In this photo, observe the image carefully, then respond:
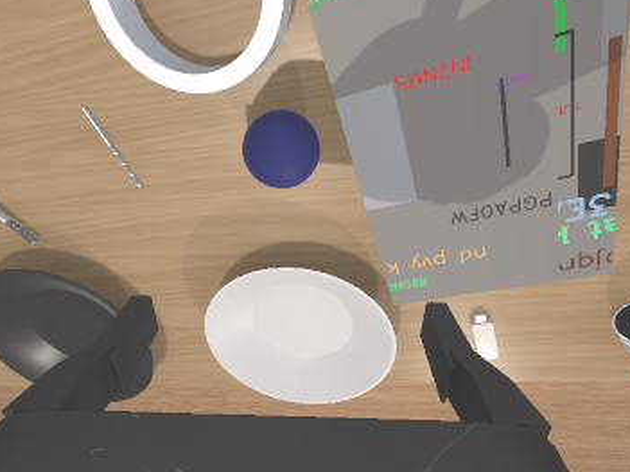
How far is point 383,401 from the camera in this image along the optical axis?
1.74 metres

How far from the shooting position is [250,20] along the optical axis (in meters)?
0.19

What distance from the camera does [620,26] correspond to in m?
0.15

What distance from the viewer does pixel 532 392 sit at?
5.219 feet

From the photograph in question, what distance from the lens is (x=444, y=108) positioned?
0.591ft

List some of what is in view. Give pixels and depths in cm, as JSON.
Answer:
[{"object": "book", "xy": [490, 99], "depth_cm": 17.6}, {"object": "bolt", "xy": [4, 218], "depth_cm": 27.6}, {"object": "plate", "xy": [300, 336], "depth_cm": 31.3}, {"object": "plug", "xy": [485, 336], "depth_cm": 28.8}, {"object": "ball", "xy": [280, 149], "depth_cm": 18.7}]

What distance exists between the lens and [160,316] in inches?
12.84

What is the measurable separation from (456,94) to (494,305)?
0.17 metres

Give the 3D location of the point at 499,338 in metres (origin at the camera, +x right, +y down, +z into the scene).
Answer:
(0.139, 0.077, 0.295)

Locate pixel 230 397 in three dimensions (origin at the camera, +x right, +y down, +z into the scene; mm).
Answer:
(-409, 771, 1860)

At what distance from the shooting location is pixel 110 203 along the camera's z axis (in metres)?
0.27

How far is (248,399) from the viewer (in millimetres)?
1850
